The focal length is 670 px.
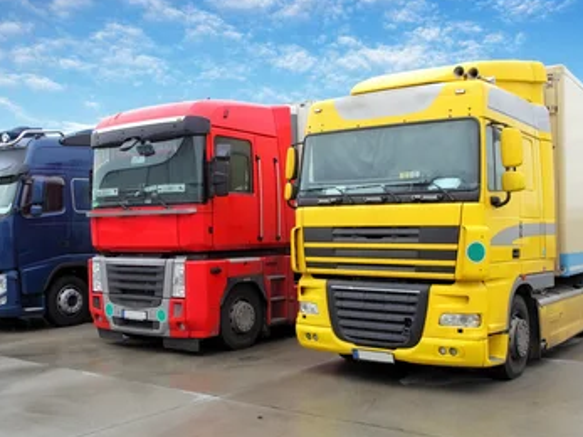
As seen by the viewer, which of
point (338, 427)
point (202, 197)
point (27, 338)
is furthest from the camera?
point (27, 338)

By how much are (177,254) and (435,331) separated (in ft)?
12.4

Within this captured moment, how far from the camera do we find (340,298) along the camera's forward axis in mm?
7109

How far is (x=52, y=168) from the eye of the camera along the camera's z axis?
11.6 metres

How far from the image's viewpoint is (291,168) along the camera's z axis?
762 centimetres

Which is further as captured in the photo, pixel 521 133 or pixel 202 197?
pixel 202 197

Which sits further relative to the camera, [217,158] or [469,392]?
[217,158]

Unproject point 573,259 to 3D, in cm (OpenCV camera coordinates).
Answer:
(366, 54, 876)

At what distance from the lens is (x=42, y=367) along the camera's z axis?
8353mm

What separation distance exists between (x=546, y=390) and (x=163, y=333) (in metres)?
4.71

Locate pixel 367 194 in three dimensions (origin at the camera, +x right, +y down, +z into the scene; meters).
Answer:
(0.77, -0.25, 6.87)

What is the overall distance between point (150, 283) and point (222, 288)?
0.98m

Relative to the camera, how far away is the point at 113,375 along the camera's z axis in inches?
305

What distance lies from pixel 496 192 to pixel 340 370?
281cm

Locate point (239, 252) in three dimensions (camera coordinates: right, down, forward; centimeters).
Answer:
(-74, 49, 938)

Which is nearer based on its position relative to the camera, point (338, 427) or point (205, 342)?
point (338, 427)

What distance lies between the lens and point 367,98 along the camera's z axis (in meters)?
7.18

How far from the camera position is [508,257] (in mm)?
6853

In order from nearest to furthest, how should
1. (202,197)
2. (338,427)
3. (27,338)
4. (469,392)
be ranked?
(338,427)
(469,392)
(202,197)
(27,338)

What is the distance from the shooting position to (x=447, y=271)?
646 centimetres

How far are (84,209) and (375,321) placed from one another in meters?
7.01

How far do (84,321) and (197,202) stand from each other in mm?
5206

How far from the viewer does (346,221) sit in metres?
6.97
